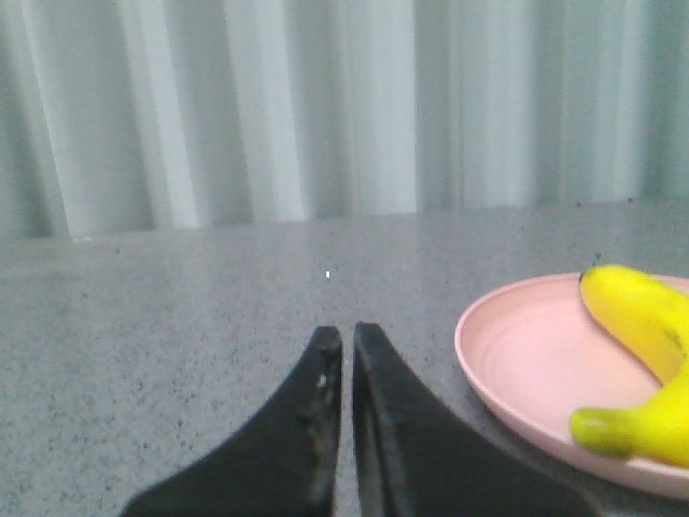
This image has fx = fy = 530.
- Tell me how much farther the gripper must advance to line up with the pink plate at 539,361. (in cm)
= 17.6
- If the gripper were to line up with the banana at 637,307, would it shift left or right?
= right
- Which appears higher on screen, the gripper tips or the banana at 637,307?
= The banana at 637,307.
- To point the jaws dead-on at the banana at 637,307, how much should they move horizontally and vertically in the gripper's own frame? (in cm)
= 16.5 right, 6.9 down
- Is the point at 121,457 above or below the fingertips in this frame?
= Below.
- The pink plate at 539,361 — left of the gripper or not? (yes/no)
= No.
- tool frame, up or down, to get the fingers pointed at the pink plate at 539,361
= down
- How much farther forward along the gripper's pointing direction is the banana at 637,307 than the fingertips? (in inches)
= 6.5
